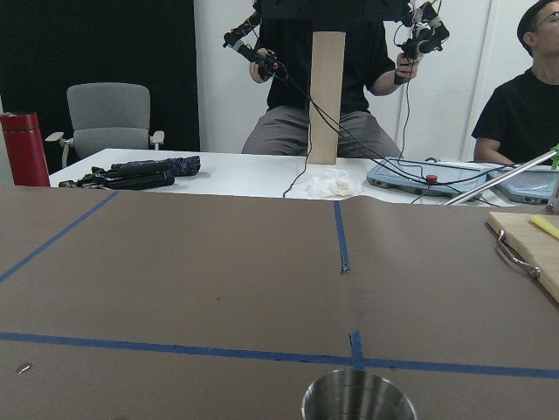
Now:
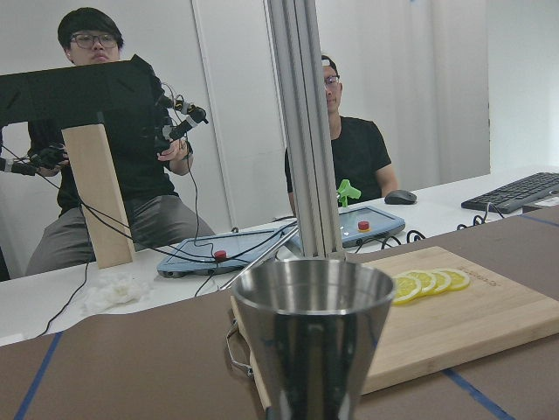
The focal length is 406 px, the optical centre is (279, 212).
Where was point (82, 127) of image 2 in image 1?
[330, 32]
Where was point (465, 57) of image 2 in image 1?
out of view
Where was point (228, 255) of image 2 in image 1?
[438, 180]
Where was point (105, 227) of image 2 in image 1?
[327, 128]
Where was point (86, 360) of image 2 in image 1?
[373, 225]
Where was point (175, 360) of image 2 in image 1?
[453, 245]
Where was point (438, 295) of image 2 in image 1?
out of view
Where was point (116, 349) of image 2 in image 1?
[395, 224]
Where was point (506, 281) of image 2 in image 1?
out of view
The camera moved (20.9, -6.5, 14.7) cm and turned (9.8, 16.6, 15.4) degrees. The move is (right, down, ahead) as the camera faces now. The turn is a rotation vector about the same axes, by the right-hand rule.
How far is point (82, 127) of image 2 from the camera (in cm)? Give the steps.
Same point in image 1: (330, 32)
Lens distortion: small
Without the rotation = (330, 32) rotated by (-9.8, -16.6, -15.4) degrees = (174, 116)
Shift in x = 174 - 82 = 92 px
Pixels from centre = 174 - 279 = -105 px
Depth = (focal length * move right - pixels from centre * move ahead) / shift = (406 * 20.9 - (-105) * 14.7) / 92 = (8485.4 - (-1543.5)) / 92 = 10028.9 / 92 = 109.0 cm
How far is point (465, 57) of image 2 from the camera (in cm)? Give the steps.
Same point in image 1: out of view, so can't triangulate
Depth ≈ 223.7 cm
